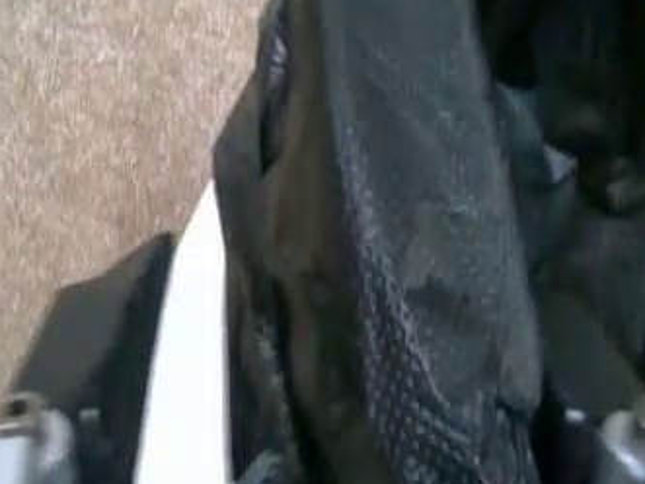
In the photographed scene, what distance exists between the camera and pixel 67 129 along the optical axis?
349 millimetres

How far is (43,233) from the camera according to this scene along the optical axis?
0.321 metres

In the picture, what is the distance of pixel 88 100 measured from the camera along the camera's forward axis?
36.3 cm

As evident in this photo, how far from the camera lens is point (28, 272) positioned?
310mm

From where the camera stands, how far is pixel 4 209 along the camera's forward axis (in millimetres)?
314

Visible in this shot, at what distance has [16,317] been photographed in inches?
11.80

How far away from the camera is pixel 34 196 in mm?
325

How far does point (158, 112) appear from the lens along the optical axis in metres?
0.389

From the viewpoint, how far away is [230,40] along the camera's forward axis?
1.452ft
